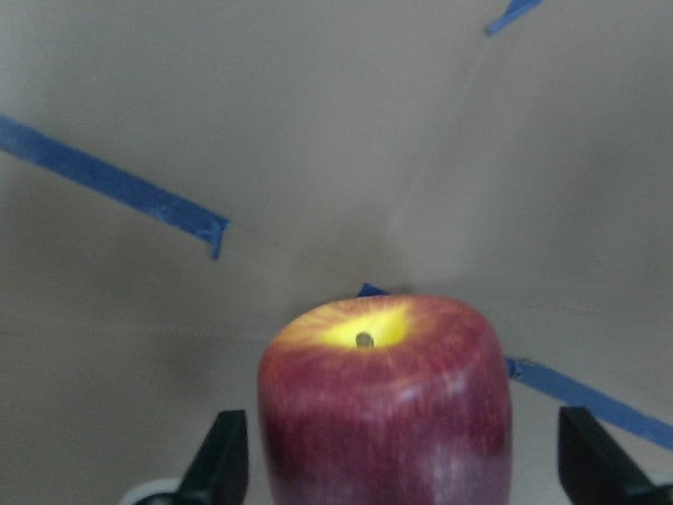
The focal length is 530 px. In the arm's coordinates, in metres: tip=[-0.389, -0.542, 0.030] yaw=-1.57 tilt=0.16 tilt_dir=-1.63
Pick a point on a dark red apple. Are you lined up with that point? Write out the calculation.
Dark red apple: pixel (384, 400)
Where the gripper would land: (399, 422)
Gap right in the picture: about -0.010 m
Gap up in the picture: about 0.021 m
Picture right, in the arm's axes = (cos(yaw), sin(yaw)) = (cos(-1.57), sin(-1.57)) = (0.001, -1.000)
Picture up, in the arm's axes = (-sin(yaw), cos(yaw)) = (1.000, 0.001)
Move = gap right * picture right + gap up * picture up = -0.010 * (0.001, -1.000) + 0.021 * (1.000, 0.001) = (0.021, 0.010) m
Goal = tip + move = (-0.389, -0.542) + (0.021, 0.010) = (-0.368, -0.532) m
Distance to move = sqrt(0.021^2 + 0.010^2) = 0.023 m
Lined up (within 0.02 m)? 0.023 >= 0.02, so no
